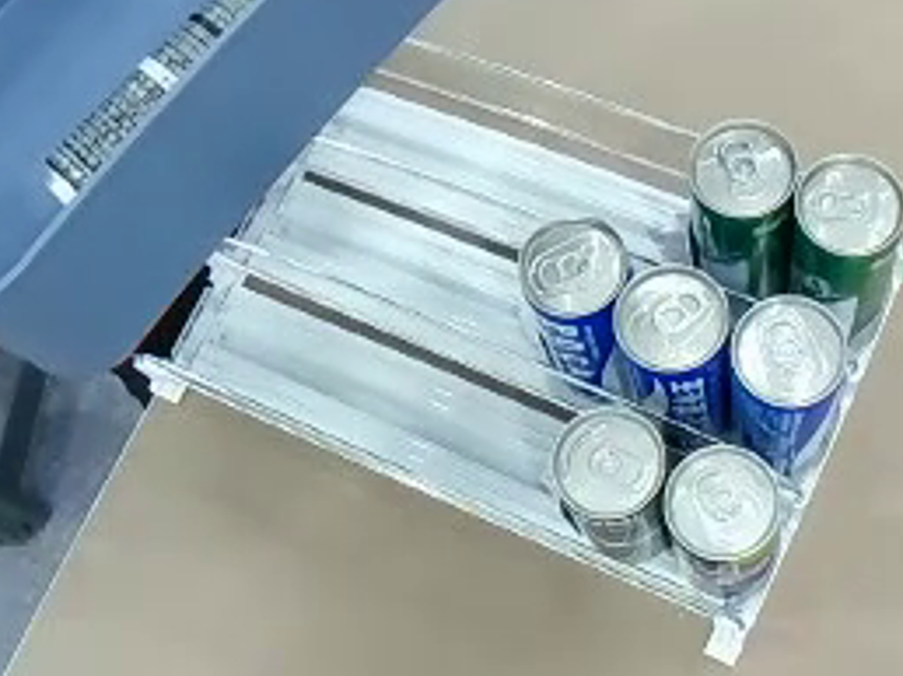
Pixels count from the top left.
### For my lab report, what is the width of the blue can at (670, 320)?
5 cm

